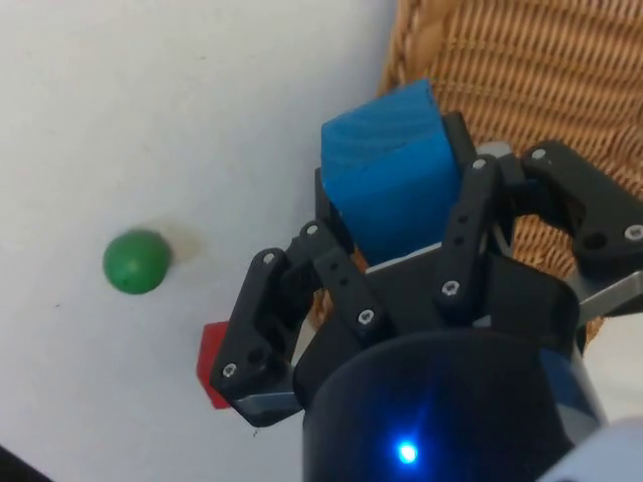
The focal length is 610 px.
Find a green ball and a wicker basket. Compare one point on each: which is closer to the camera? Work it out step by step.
Green ball: at (137, 260), depth: about 40.7 cm
Wicker basket: at (534, 70), depth: about 34.9 cm
Depths: 34.9 < 40.7
Closer to the camera: wicker basket
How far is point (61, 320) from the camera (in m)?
0.493
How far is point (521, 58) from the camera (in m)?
0.344
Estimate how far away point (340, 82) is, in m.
0.368
